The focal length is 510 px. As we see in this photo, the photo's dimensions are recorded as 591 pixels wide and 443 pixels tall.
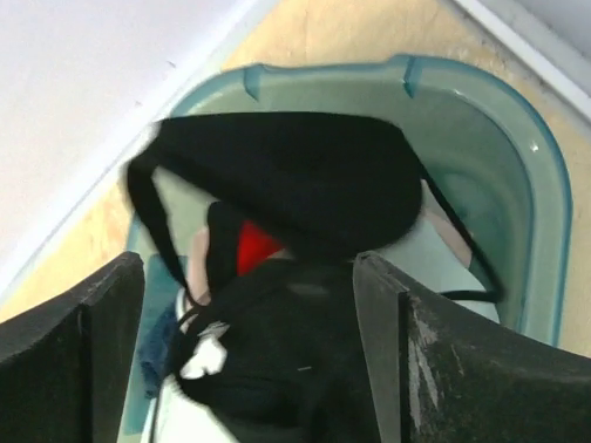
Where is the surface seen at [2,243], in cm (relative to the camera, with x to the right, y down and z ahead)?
(-31.2, 2.3, 51.6)

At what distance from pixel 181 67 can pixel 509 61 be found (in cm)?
27.1

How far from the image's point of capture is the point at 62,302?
0.328 feet

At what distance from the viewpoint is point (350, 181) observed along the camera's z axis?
24.2cm

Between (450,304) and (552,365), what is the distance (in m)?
0.035

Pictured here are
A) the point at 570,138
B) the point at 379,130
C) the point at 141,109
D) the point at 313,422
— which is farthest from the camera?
the point at 141,109

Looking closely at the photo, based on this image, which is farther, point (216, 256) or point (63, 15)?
point (63, 15)

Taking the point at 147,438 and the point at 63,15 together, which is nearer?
the point at 147,438

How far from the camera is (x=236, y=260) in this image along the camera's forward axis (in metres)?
0.264

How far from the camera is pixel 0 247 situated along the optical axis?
1.703 ft

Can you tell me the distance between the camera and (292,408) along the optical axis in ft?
0.763

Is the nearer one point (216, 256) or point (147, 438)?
point (216, 256)

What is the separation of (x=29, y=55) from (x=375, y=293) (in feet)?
1.172

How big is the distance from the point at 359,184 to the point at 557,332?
0.337 feet

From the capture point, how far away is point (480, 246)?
0.292m

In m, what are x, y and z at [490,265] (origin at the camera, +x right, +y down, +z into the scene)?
(0.104, 0.023, 0.283)

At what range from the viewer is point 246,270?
263 mm

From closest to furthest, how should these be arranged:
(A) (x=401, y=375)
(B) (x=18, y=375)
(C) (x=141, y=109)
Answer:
(B) (x=18, y=375) < (A) (x=401, y=375) < (C) (x=141, y=109)

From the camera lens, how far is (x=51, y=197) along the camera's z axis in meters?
0.499

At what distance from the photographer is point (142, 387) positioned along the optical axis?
335 millimetres

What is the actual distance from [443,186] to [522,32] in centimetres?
10.8

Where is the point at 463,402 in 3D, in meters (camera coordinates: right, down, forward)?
(0.025, 0.027, 0.078)

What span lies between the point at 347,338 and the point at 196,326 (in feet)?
0.272
